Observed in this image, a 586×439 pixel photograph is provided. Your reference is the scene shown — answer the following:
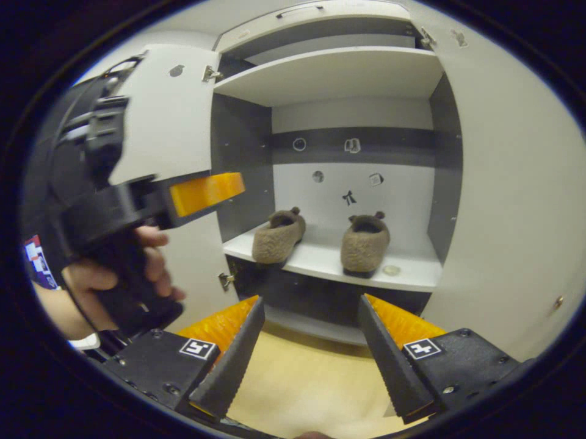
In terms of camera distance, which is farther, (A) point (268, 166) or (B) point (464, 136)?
(A) point (268, 166)

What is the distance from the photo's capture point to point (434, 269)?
0.937 feet

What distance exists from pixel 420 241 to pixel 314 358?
44.1 cm

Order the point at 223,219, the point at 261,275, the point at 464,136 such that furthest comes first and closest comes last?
1. the point at 261,275
2. the point at 223,219
3. the point at 464,136

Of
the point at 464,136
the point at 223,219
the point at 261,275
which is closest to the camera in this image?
the point at 464,136

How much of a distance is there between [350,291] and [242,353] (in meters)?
0.50

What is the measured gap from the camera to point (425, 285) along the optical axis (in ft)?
0.81

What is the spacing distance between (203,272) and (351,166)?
496 millimetres

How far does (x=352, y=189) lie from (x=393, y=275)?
1.057 ft

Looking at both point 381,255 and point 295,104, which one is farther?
point 295,104

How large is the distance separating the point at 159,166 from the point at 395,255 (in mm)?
511

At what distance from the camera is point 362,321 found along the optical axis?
12.0cm

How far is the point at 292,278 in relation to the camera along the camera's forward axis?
1.975ft

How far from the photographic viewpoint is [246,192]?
0.54 m

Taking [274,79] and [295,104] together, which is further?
[295,104]

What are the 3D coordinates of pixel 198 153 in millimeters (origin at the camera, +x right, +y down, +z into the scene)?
(-209, -161, 369)

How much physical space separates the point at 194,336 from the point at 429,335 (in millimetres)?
130

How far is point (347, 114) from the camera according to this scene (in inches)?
18.77

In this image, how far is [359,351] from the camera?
385mm

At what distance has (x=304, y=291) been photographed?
1.748 ft

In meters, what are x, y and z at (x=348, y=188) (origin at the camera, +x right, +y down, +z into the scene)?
(0.159, -0.102, 0.545)

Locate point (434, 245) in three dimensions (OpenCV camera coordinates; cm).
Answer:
(32.0, 6.6, 35.6)

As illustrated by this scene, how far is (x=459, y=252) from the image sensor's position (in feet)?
0.65
